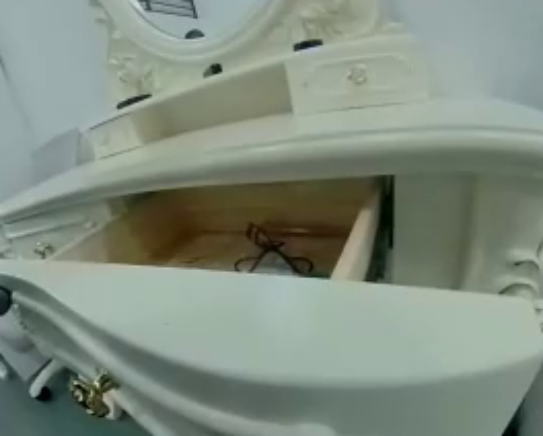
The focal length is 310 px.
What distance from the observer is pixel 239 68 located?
531mm

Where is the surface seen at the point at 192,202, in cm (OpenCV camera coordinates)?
(-11.6, -2.5, 45.8)

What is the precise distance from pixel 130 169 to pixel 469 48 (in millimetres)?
566

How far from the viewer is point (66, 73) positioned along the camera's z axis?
87.5 cm

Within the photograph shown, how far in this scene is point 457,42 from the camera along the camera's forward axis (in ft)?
1.601

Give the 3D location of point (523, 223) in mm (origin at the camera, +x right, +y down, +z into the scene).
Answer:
(188, -6, 205)

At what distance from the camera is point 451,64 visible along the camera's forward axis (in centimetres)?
50.7

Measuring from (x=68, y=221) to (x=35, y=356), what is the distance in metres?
1.096

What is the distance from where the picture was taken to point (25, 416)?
0.861 meters

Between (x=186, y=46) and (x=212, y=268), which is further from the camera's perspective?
(x=186, y=46)

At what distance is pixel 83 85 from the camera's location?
0.863 m

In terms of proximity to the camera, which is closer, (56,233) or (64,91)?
(56,233)

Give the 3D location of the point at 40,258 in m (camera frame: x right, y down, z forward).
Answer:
(-0.414, 0.053, 0.472)

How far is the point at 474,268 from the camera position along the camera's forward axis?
235 millimetres

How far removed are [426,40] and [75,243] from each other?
0.629 metres

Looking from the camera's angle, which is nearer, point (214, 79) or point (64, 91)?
point (214, 79)

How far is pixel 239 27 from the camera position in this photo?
1.972 ft

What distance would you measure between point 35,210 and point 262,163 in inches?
17.01

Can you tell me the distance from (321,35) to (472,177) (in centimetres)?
45.7

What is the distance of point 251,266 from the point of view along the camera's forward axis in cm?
34.7

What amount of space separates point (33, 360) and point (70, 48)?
1235 millimetres

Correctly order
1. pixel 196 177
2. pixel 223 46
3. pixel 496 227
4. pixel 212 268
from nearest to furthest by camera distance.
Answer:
pixel 496 227, pixel 196 177, pixel 212 268, pixel 223 46

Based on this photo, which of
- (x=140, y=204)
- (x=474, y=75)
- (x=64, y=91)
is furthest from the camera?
(x=64, y=91)
